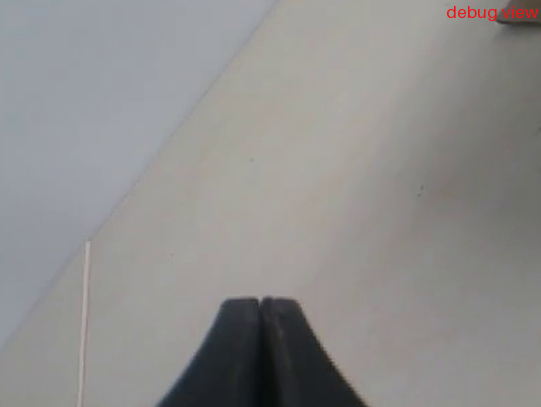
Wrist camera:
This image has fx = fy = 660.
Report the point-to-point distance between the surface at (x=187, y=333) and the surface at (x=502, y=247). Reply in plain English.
approx 26.5 centimetres

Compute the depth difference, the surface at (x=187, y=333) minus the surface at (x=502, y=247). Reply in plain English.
19.3 centimetres.

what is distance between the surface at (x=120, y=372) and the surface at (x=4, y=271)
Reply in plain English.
approx 28.2 centimetres

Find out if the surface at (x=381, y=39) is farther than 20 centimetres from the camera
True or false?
True

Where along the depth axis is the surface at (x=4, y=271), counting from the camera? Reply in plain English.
I'd say 76.1 centimetres.

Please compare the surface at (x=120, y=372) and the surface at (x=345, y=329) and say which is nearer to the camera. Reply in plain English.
The closer one is the surface at (x=345, y=329).

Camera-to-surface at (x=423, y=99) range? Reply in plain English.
Approximately 39.7 centimetres.

